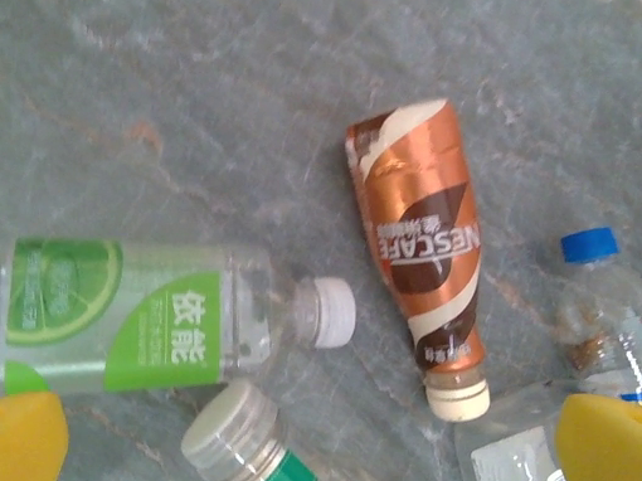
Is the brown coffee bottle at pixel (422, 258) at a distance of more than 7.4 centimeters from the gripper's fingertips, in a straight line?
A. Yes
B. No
A
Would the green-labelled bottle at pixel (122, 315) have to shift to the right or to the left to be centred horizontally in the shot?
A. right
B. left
A
